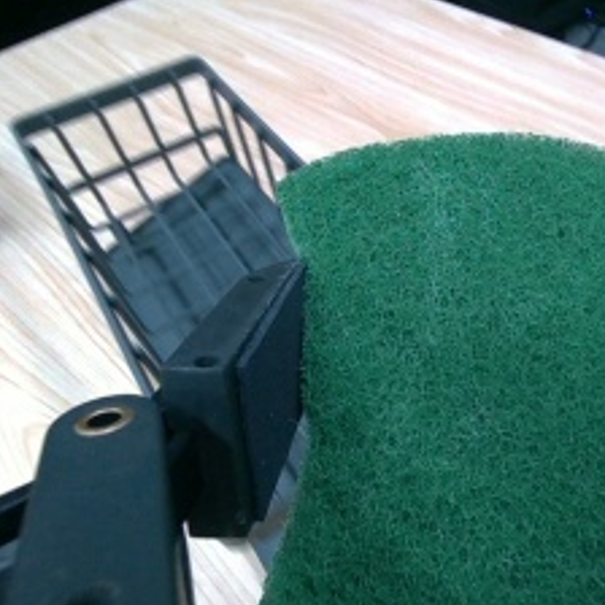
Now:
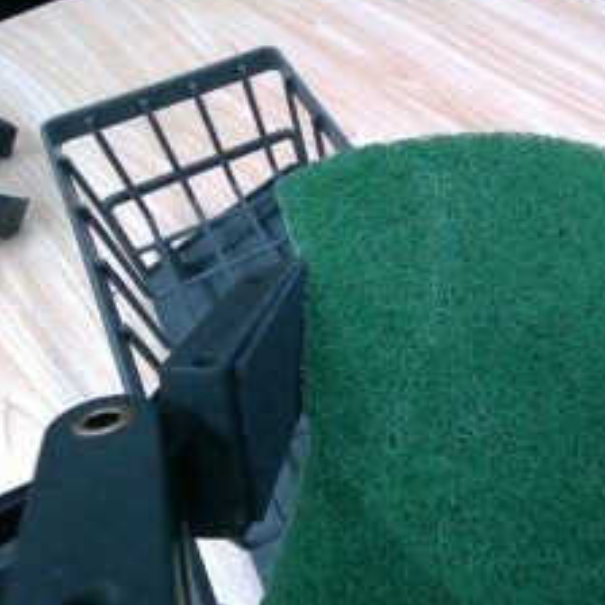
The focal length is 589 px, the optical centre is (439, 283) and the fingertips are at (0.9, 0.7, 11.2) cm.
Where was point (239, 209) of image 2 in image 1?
[179, 195]
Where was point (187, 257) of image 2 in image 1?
[141, 239]
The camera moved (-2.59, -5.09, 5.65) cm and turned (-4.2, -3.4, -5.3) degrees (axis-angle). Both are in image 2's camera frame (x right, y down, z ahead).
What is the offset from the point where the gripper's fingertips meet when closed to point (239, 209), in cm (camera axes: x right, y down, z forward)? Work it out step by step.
Same point in image 1: (179, 195)
Lens distortion: small
Without the rotation = (179, 195) rotated by (4.2, 3.4, 5.3) degrees = (227, 131)
Parallax in y = 131 - 209 = -78 px
Pixels from centre = 131 - 283 = -152 px
Depth = (focal length × move down - pixels from centre × move ahead) / parallax = (589 × (-5.09) - (-152) × 5.65) / (-78) = (-2998.01 - (-858.8)) / (-78) = -2139.21 / (-78) = 27.4 cm
Right of the camera = (x - centre x) × depth / focal length = (239 - 439) × 27.4 / 589 = -9.3 cm
Down from the camera = (y - centre y) × depth / focal length = (209 - 283) × 27.4 / 589 = -3.4 cm
Offset = (right, down, depth) - fingertips = (-9.3, -3.4, 27.4) - (0.9, 0.7, 11.2) = (-10.2, -4.1, 16.2) cm
Is that point where the fingertips would close? no
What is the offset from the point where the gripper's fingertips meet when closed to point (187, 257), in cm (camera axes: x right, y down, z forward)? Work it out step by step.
Same point in image 1: (141, 239)
Lens distortion: small
Without the rotation = (141, 239) rotated by (4.2, 3.4, 5.3) degrees = (188, 172)
Parallax in y = 172 - 257 = -85 px
Pixels from centre = 172 - 283 = -111 px
Depth = (focal length × move down - pixels from centre × move ahead) / parallax = (589 × (-5.09) - (-111) × 5.65) / (-85) = (-2998.01 - (-627.15)) / (-85) = -2370.86 / (-85) = 27.9 cm
Right of the camera = (x - centre x) × depth / focal length = (187 - 439) × 27.9 / 589 = -11.9 cm
Down from the camera = (y - centre y) × depth / focal length = (257 - 283) × 27.9 / 589 = -1.2 cm
Offset = (right, down, depth) - fingertips = (-11.9, -1.2, 27.9) - (0.9, 0.7, 11.2) = (-12.8, -1.9, 16.7) cm
Is that point where the fingertips would close? no
